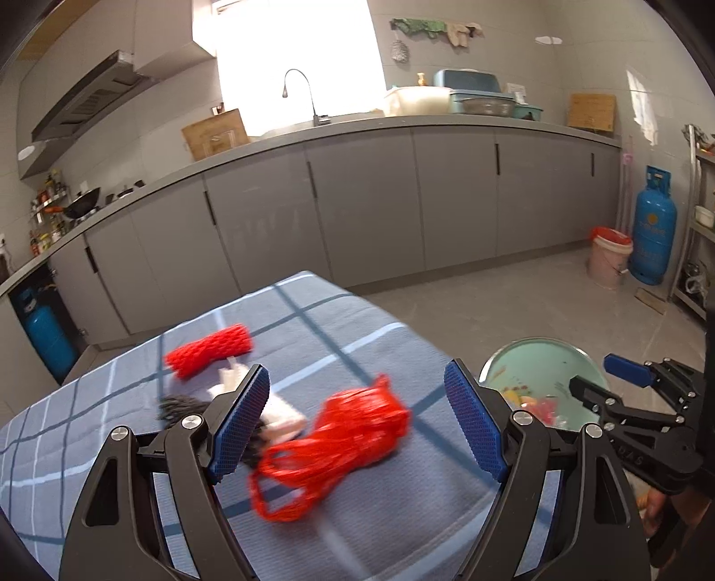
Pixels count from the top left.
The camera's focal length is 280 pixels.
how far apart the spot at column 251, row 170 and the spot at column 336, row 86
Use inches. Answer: 32.3 inches
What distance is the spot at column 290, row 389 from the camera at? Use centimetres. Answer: 25.2 centimetres
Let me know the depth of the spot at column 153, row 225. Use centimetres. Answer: 95.8 centimetres
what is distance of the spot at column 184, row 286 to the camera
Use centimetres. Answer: 112.3 centimetres
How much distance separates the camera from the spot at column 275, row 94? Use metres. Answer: 1.220 metres
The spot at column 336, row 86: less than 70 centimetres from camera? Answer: no
